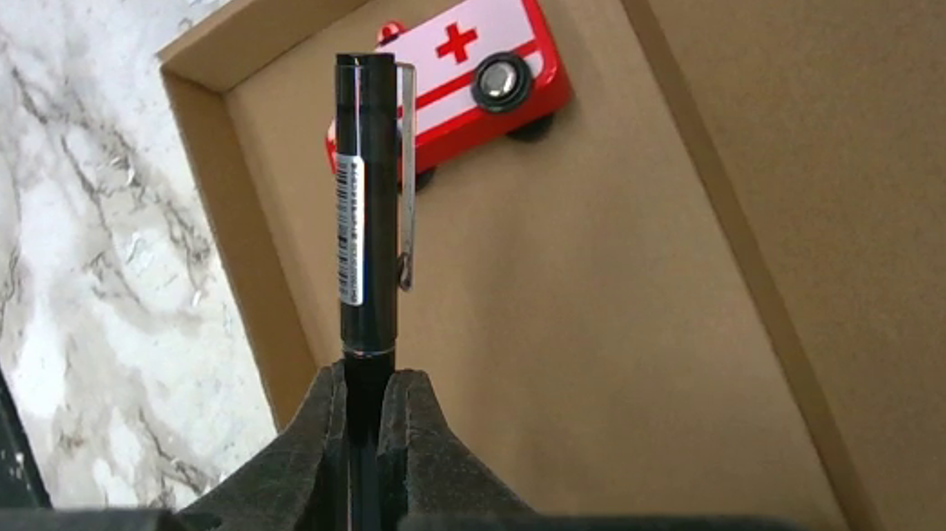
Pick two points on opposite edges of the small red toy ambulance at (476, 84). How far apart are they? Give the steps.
Real span ≈ 3.7 cm
Edges: (449, 9), (496, 137)
Span in pixels = √((496 - 449)² + (137 - 9)²) = 136 px
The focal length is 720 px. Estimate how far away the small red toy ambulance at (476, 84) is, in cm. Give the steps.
Depth = focal length · real span / span in pixels = 720 · 3.7 / 136 = 19.6 cm
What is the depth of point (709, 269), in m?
0.186
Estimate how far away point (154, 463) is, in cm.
26.3
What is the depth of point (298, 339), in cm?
22.8
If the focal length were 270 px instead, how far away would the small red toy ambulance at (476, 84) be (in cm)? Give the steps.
Depth = focal length · real span / span in pixels = 270 · 3.7 / 136 = 7.3 cm
